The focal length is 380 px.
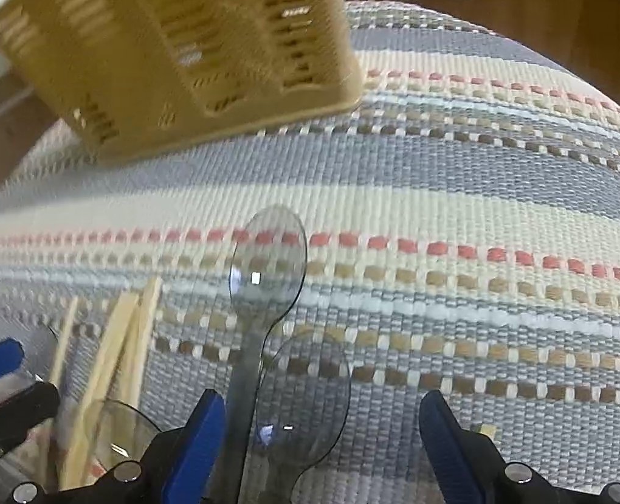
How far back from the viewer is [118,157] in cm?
22.3

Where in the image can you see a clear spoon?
(302, 397)

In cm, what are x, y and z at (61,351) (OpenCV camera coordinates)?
(-14.0, 4.9, 17.0)

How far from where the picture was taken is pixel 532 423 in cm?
11.1

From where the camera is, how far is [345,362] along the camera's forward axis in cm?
13.8

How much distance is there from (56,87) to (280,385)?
20.5 centimetres

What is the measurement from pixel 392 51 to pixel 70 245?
0.245 metres

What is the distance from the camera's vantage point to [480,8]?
0.276 metres

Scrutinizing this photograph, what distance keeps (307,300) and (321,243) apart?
2.7cm

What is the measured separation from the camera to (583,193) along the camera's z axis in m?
0.150

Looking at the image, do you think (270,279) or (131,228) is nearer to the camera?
(270,279)

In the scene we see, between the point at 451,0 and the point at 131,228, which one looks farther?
the point at 451,0

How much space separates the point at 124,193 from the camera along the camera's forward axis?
8.40 inches

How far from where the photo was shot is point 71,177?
242 millimetres

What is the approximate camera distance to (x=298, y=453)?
12.4 centimetres

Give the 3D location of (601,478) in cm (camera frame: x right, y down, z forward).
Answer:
(11.4, 8.3, 9.2)

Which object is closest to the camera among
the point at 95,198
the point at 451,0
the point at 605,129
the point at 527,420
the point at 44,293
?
the point at 527,420

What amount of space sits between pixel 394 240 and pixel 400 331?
0.040m
